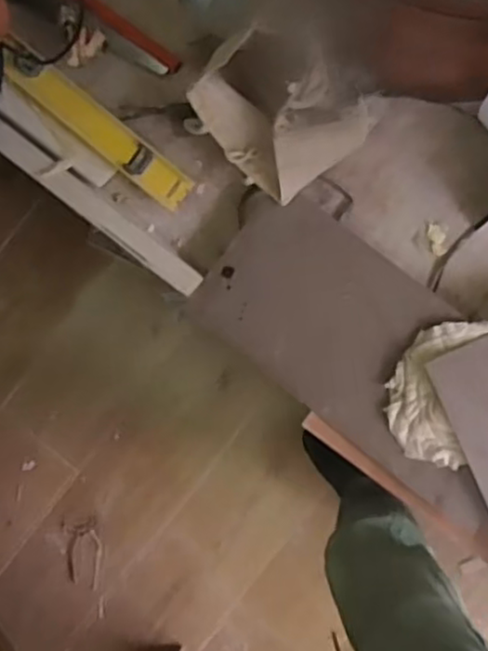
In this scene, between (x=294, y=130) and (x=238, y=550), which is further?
(x=238, y=550)

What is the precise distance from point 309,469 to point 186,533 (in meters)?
0.287

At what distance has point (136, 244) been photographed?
0.969m

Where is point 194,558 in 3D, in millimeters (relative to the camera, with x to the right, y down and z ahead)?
(-96, 465, 1373)

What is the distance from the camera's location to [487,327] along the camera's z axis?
86.5 cm

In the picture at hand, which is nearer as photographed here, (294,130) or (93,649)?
(294,130)

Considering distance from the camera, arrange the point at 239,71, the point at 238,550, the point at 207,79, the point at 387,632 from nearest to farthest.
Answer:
the point at 387,632 < the point at 207,79 < the point at 239,71 < the point at 238,550

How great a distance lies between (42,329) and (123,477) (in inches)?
13.57

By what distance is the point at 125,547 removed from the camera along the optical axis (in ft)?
4.575

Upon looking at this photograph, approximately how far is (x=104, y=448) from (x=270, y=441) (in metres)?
0.347

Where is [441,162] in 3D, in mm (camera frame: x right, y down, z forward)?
(284, -235, 958)

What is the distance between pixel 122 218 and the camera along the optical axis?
99.2 centimetres

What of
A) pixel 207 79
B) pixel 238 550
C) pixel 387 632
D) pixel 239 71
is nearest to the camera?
pixel 387 632

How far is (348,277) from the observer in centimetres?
91.8

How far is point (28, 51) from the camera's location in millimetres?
984

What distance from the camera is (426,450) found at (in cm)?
86.7

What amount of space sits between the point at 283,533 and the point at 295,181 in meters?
0.736

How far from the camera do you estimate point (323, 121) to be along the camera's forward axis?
0.884 metres

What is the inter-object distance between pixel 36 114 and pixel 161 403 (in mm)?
616

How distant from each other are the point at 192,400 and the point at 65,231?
1.375 feet

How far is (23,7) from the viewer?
1059 millimetres

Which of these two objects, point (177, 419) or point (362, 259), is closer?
point (362, 259)

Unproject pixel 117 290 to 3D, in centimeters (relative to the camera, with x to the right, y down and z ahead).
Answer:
(-25.2, -7.0, 138.1)
